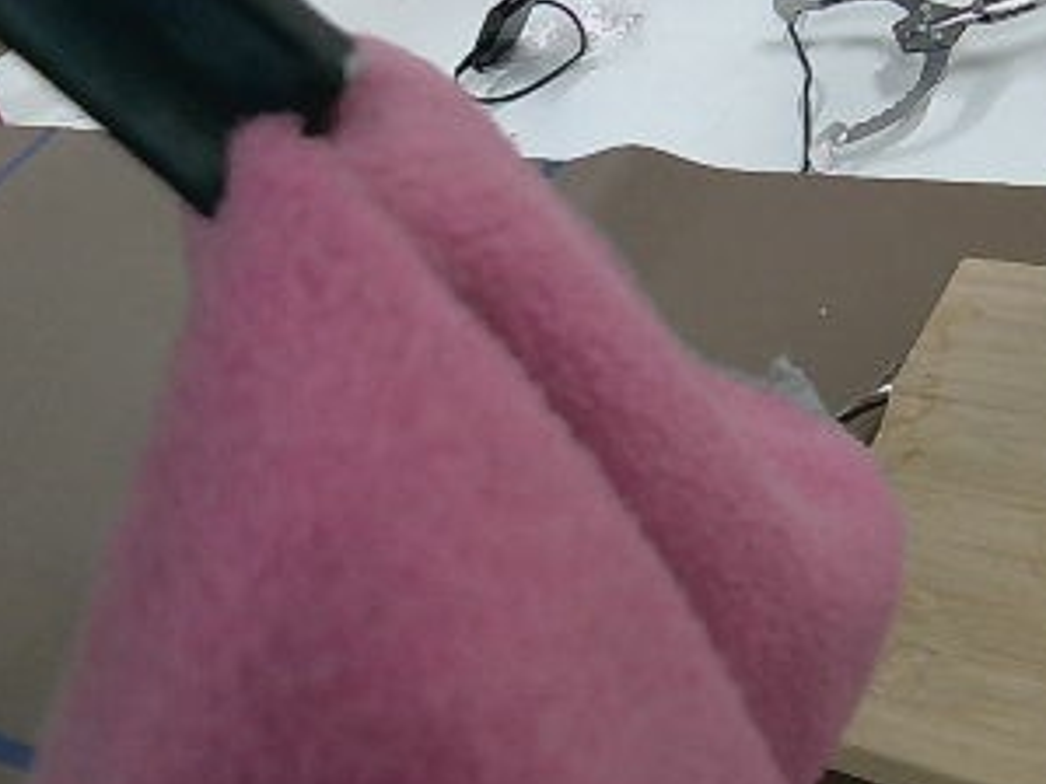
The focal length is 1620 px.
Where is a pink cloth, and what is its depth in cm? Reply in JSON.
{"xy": [488, 621], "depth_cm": 12.3}
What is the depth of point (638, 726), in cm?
12.9
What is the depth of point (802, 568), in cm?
14.5
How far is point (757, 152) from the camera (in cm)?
100.8
